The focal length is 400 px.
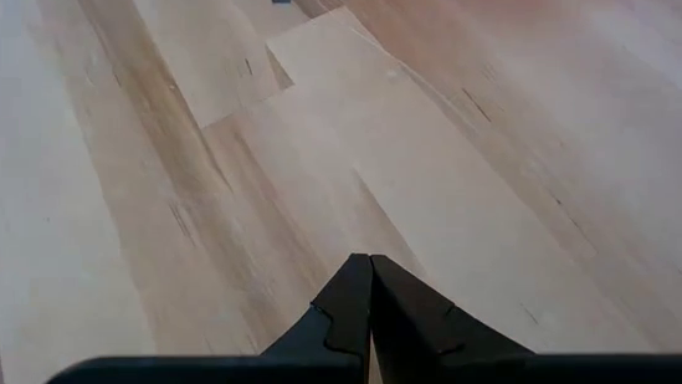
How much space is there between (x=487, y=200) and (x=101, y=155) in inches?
5.83

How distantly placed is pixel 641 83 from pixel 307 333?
0.174 meters

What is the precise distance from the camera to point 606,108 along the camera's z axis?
0.158 m

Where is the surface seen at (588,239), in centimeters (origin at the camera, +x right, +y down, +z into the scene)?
(8.2, 1.6, 13.3)

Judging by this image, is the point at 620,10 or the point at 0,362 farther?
the point at 620,10

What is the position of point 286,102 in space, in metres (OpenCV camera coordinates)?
(-0.022, -0.037, 0.166)

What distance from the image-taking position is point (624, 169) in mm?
145

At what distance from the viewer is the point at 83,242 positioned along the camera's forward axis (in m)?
0.140

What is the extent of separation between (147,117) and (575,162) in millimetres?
168

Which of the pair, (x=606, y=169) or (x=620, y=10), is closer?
(x=606, y=169)

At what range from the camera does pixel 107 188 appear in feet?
0.493

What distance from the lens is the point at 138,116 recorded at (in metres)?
0.166

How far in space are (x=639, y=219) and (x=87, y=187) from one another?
0.198 metres

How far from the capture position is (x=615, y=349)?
0.381ft

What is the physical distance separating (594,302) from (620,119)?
75 millimetres

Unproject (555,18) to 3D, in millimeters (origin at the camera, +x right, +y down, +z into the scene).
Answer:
(97, -78, 183)

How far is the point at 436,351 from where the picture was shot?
59 mm

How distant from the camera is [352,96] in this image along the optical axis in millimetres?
166

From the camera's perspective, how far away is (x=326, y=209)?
142 millimetres

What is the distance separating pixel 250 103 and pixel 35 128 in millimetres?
91

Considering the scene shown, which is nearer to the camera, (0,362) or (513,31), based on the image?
(0,362)
